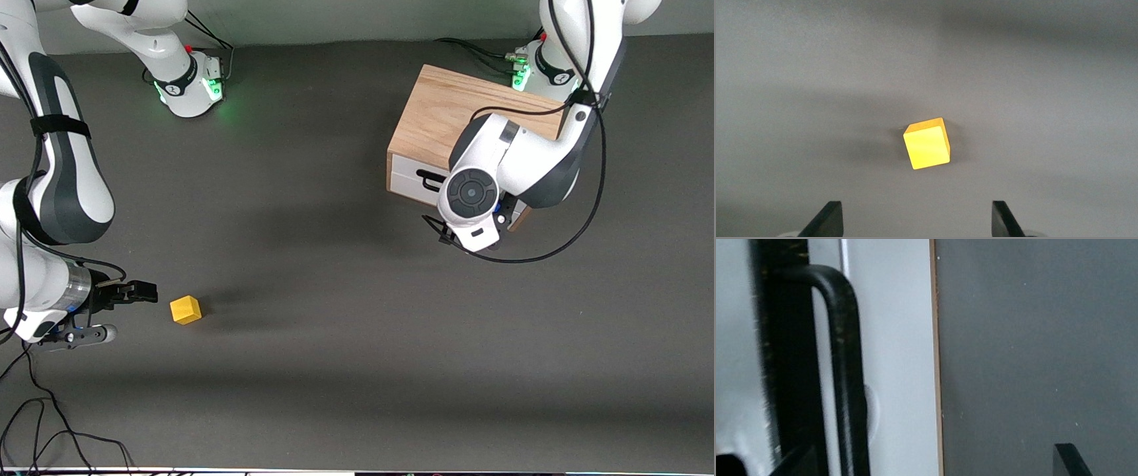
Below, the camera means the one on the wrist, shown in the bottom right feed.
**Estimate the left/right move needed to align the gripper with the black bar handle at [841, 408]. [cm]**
Roughly 3.9 cm to the left.

